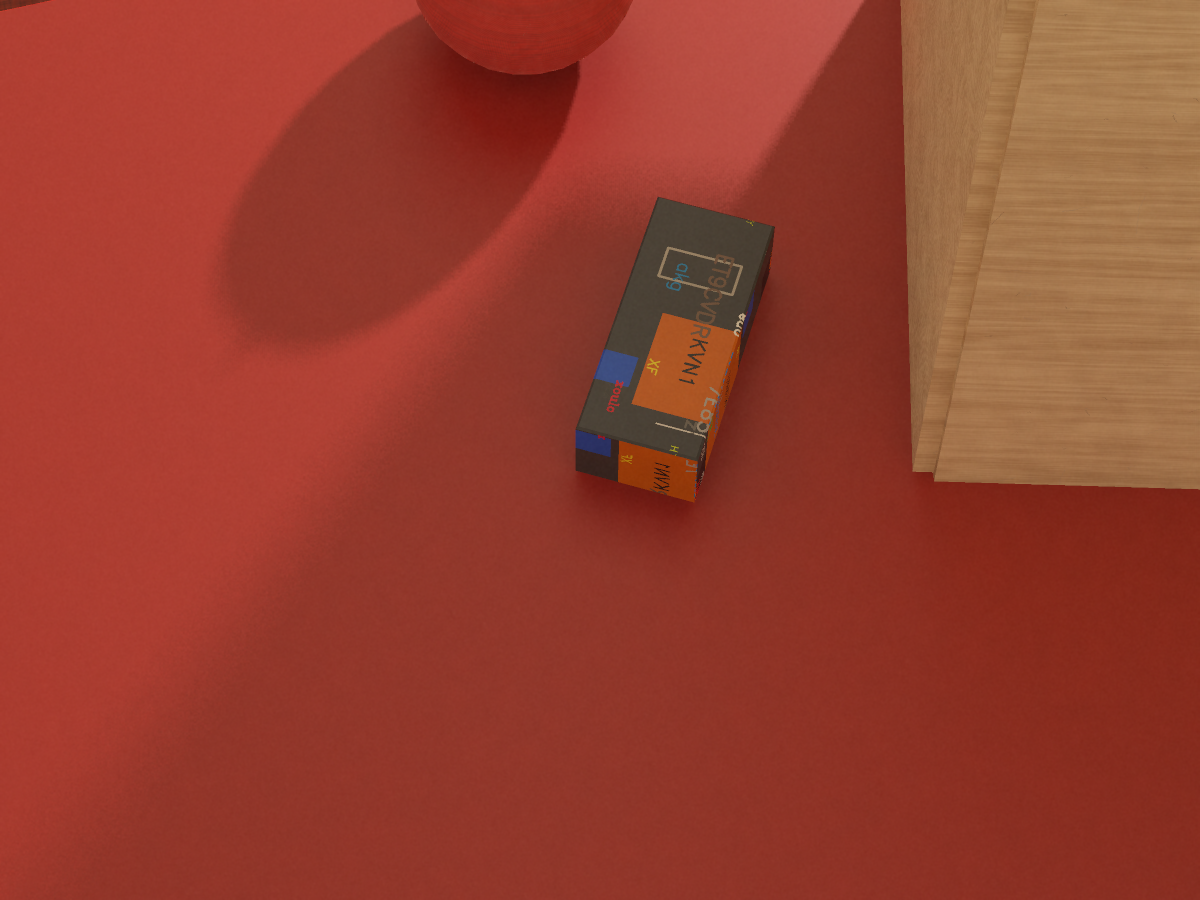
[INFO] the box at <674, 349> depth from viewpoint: 40 inches.
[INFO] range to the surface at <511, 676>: 39 inches.
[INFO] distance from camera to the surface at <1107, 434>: 39 inches.
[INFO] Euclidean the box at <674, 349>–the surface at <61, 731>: 9 inches.
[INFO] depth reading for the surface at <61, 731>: 39 inches.
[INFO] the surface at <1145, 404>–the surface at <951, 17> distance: 6 inches.
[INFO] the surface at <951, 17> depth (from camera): 38 inches.
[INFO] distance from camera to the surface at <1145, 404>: 39 inches.
